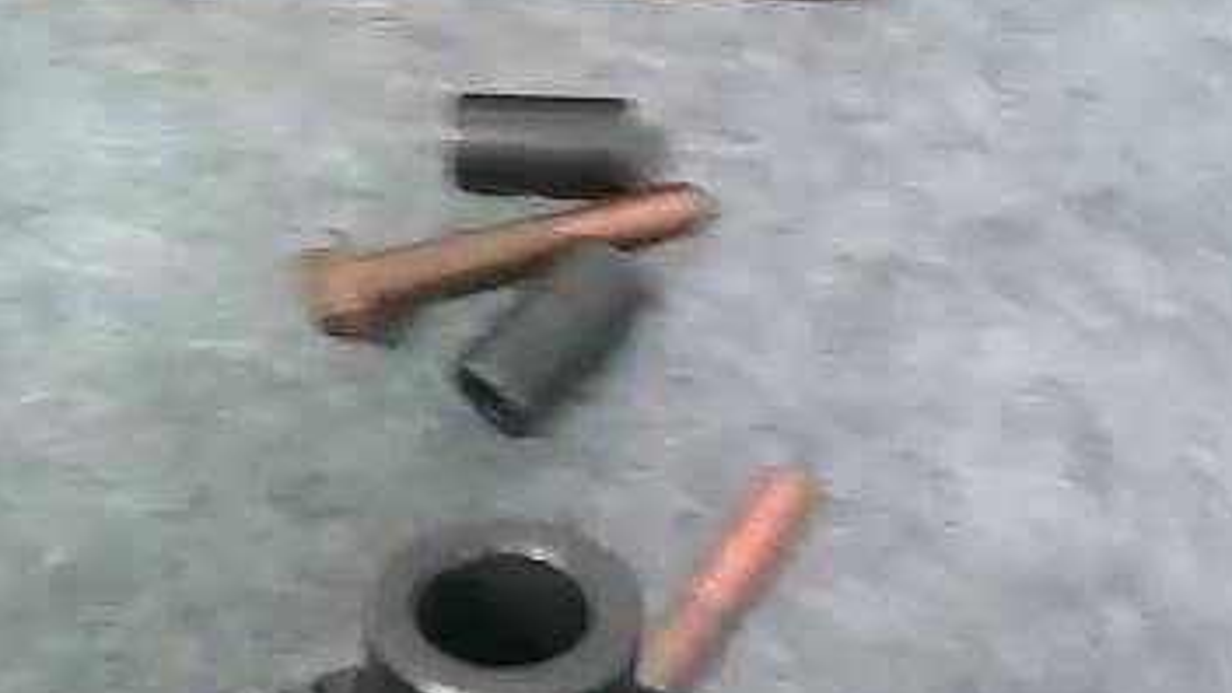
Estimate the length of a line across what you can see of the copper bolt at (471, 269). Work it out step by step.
Actual span ≈ 7.2 cm
Edge pixels: (311, 299), (693, 229)
Span in the image = √((693 - 311)² + (299 - 229)²) = 388 px
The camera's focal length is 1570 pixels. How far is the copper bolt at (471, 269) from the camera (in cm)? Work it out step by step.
Distance = focal length · actual span / span in the image = 1570 · 7.2 / 388 = 29.1 cm
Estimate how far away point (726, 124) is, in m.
0.310
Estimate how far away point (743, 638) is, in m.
0.262
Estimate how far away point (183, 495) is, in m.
0.275
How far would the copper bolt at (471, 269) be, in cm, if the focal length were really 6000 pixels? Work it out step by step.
Distance = focal length · actual span / span in the image = 6000 · 7.2 / 388 = 111.3 cm
